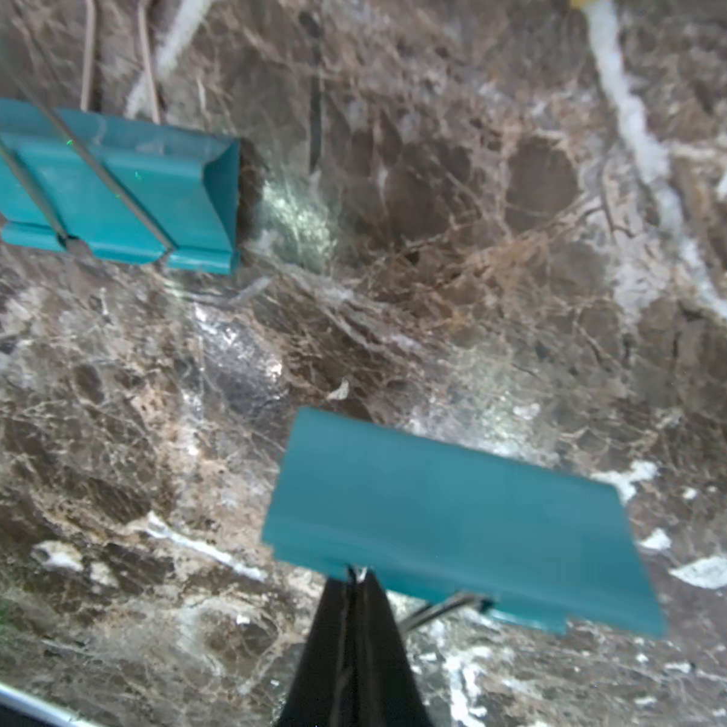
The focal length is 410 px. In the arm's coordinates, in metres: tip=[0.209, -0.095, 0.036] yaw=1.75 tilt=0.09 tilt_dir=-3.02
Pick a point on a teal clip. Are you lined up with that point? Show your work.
Teal clip: pixel (175, 168)
Where the gripper would land: (353, 509)
Gap right in the picture ≈ -0.029 m
Gap up in the picture ≈ 0.086 m
Picture right, in the arm's axes = (cos(yaw), sin(yaw)) = (cos(1.75), sin(1.75)) = (-0.178, 0.984)
Picture up, in the arm's axes = (-sin(yaw), cos(yaw)) = (-0.984, -0.178)
Move = gap right · picture right + gap up · picture up = -0.029 · (-0.178, 0.984) + 0.086 · (-0.984, -0.178) = (-0.079, -0.044) m
New position = tip + move = (0.209, -0.095) + (-0.079, -0.044) = (0.130, -0.139) m
Length of the move = √((-0.079)² + (-0.044)²) = 0.090 m
Lined up (within 0.02 m)? 0.090 ≥ 0.02, so no
